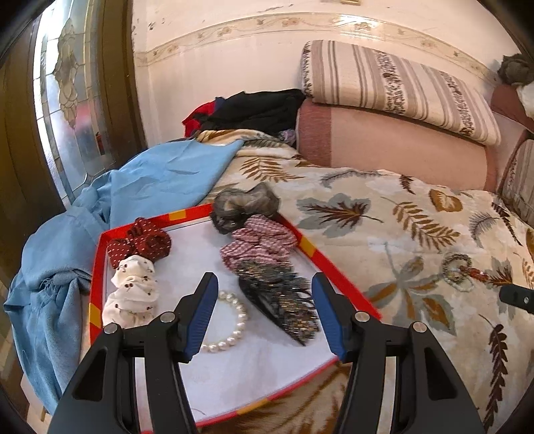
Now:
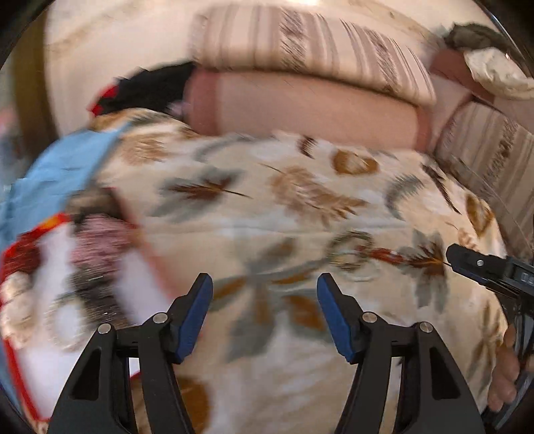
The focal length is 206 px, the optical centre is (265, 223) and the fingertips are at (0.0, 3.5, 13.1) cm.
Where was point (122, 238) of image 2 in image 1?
[287, 241]
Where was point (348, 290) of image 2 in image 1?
[457, 298]
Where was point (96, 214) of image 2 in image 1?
[256, 215]
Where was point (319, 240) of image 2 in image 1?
[436, 260]
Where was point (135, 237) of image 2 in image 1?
[298, 242]
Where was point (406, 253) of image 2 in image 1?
[489, 274]
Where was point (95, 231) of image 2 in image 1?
[260, 230]
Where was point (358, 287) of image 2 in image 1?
[463, 296]
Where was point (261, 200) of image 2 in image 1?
[391, 226]
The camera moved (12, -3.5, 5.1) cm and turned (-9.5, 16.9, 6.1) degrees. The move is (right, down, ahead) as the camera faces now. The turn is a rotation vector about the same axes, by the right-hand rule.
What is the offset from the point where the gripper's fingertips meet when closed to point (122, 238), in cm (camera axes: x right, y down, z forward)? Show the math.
Match in image 1: (287, 241)
Lens distortion: too large to triangulate
Depth by eye ≈ 19.5 cm
Right of the camera ≈ -16.6 cm
Down from the camera ≈ 1.7 cm
From the fingertips = (right, down, depth) − fingertips = (-16.6, 1.7, 19.5) − (0.0, 3.5, 13.1) = (-16.6, -1.8, 6.4) cm
Between the fingers? no
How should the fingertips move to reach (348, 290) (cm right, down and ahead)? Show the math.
Match in image 1: (457, 298)
Lens distortion: too large to triangulate
Depth by eye ≈ 21.0 cm
Right of the camera ≈ 9.4 cm
Down from the camera ≈ 7.6 cm
From the fingertips = (right, down, depth) − fingertips = (9.4, 7.6, 21.0) − (0.0, 3.5, 13.1) = (9.4, 4.1, 7.9) cm
Between the fingers? no
